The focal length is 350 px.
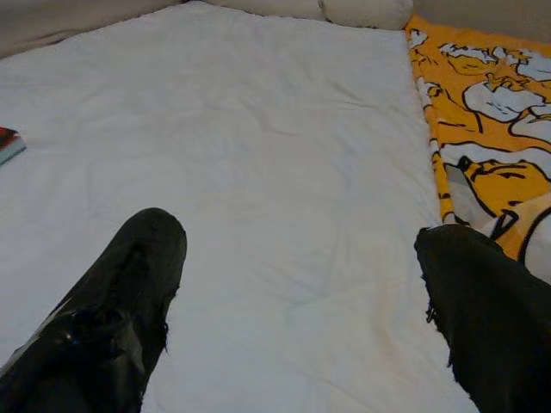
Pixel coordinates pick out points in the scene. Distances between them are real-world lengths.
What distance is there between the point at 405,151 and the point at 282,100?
8.79 inches

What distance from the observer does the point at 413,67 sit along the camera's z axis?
0.752 m

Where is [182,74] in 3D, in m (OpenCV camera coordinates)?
(-0.171, -0.244, 0.645)

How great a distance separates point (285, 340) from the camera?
10.75 inches

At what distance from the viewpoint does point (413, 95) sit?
0.648 metres

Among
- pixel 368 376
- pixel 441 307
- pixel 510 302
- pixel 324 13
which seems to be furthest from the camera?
pixel 324 13

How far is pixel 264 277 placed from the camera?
31.5 centimetres

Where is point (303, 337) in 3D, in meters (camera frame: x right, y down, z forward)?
(0.022, 0.103, 0.275)

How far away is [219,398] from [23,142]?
1.274ft

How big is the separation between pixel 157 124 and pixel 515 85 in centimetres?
68.9

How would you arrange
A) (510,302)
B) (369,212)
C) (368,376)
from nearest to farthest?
1. (510,302)
2. (368,376)
3. (369,212)

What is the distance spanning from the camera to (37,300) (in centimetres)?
28.2

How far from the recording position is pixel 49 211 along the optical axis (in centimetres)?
35.5

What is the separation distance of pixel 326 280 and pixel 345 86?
1.510ft

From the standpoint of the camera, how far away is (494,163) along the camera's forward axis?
467 millimetres

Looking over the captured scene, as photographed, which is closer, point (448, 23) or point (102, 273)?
point (102, 273)

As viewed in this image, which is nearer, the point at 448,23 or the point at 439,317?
the point at 439,317

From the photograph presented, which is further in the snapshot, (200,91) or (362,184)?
(200,91)

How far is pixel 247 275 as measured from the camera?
315 mm

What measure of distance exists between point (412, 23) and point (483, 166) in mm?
734

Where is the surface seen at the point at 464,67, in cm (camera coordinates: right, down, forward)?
(41.5, -30.6, 76.7)

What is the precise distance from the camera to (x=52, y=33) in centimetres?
73.6

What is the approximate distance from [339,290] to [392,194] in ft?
0.533
